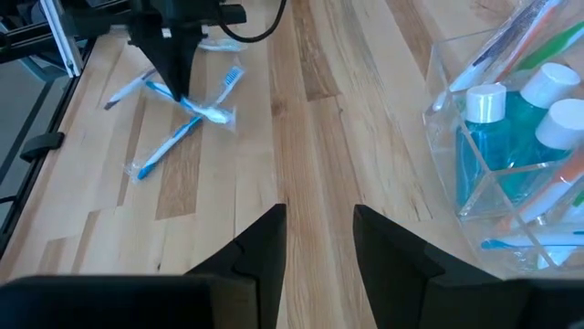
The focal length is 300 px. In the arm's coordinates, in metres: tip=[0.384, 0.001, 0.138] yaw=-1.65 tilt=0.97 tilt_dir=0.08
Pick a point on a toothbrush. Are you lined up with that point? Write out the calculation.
Toothbrush: pixel (124, 91)
Spot straight below the gripper: (348, 293)
Error right in the image: about -0.288 m
Error up in the image: about 0.276 m
Image right, in the arm's axes = (cos(yaw), sin(yaw)) = (cos(-1.65), sin(-1.65)) = (-0.079, -0.997)
Image up, in the arm's axes = (-sin(yaw), cos(yaw)) = (0.997, -0.079)
Move = error right * image right + error up * image up = -0.288 * (-0.079, -0.997) + 0.276 * (0.997, -0.079) = (0.298, 0.265) m
Goal = tip + move = (0.384, 0.001) + (0.298, 0.265) = (0.682, 0.266) m
Distance to move = sqrt(0.298^2 + 0.265^2) = 0.399 m
Lined up (within 0.02 m)? 0.399 >= 0.02, so no
